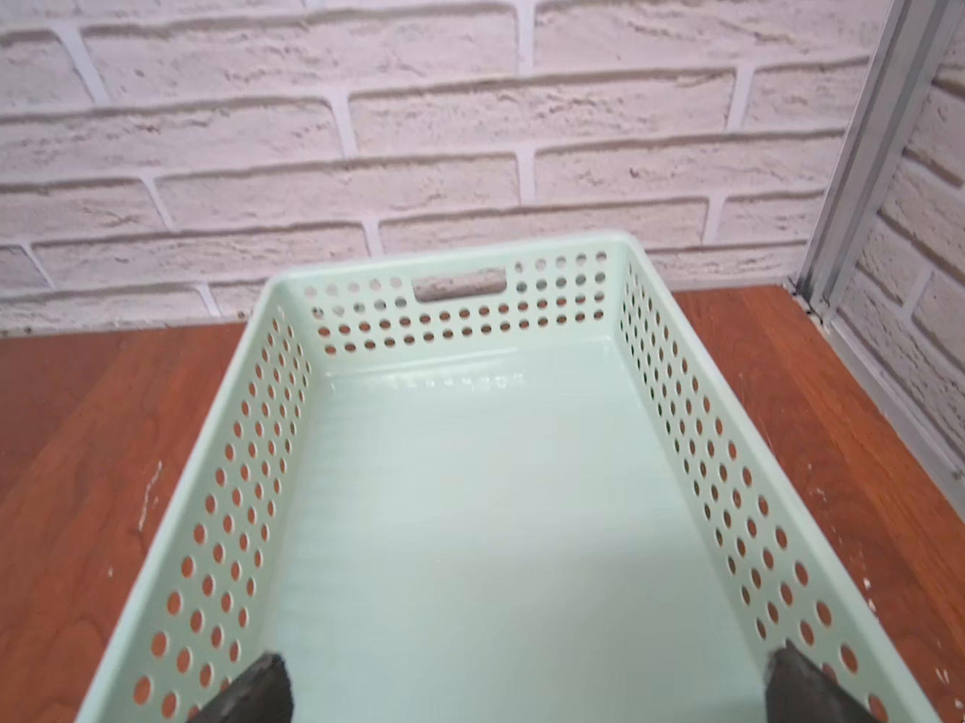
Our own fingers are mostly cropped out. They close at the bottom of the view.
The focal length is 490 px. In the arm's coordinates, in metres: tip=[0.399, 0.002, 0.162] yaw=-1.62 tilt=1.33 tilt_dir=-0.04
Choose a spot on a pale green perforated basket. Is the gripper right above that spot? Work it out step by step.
Pale green perforated basket: at (237, 503)
Going straight down, the gripper lands: below the picture
Offset right in the picture ~ -0.163 m
Offset up in the picture ~ 0.121 m
Picture right, in the arm's axes = (cos(yaw), sin(yaw)) = (cos(-1.62), sin(-1.62)) = (-0.049, -0.999)
Picture up, in the arm's axes = (-sin(yaw), cos(yaw)) = (0.999, -0.049)
Move = offset right * picture right + offset up * picture up = -0.163 * (-0.049, -0.999) + 0.121 * (0.999, -0.049) = (0.129, 0.157) m
New position = tip + move = (0.399, 0.002) + (0.129, 0.157) = (0.528, 0.159) m
Length of the move = sqrt(0.129**2 + 0.157**2) = 0.203 m
Lined up (within 0.02 m)? 0.203 >= 0.02, so no
